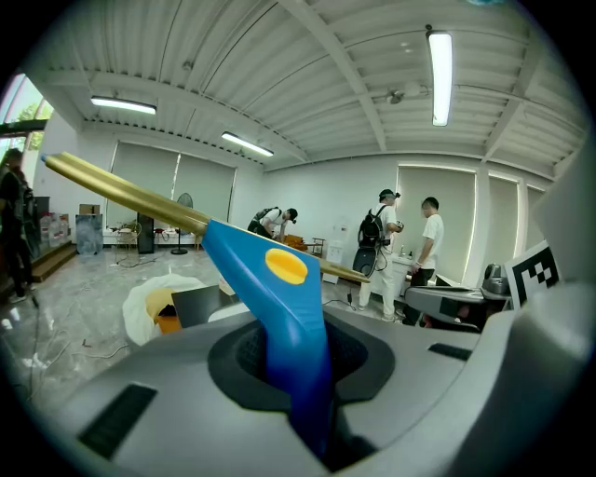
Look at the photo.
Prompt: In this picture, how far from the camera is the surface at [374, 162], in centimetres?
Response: The camera is 277 centimeters from the surface at [374, 162].

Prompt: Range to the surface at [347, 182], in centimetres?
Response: Close to 319 centimeters.

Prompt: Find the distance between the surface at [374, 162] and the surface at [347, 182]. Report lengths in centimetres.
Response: Just about 78 centimeters.

